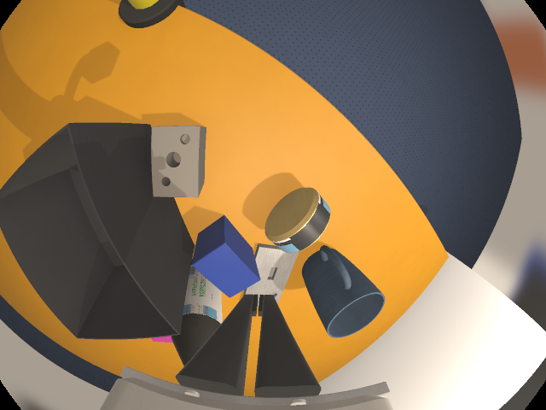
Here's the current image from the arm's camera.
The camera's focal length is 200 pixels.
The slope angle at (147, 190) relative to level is 90°.
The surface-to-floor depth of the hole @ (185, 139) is 0.9 centimeters.
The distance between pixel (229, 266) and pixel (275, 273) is 12.5 centimeters.
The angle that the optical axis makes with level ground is 66°.
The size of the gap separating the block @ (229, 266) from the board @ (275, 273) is 0.7 centimeters.
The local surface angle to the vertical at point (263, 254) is 90°.
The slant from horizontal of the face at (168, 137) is 0°.
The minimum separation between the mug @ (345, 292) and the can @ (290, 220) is 4.3 centimeters.
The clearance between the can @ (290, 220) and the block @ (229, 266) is 3.5 centimeters.
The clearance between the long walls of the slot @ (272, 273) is 1.1 centimeters.
